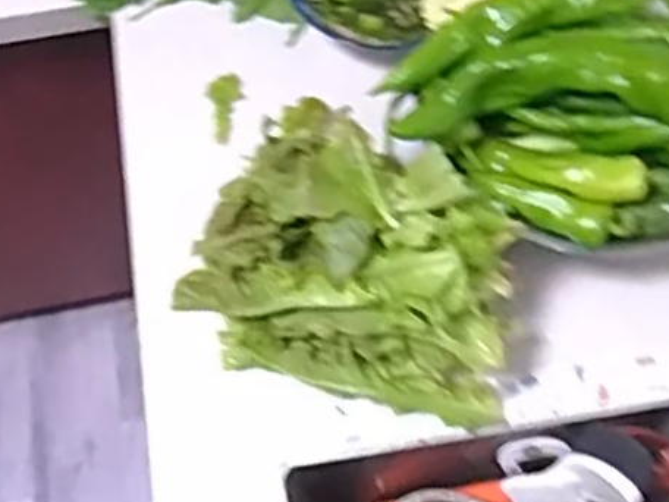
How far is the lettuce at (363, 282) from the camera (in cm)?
65.4
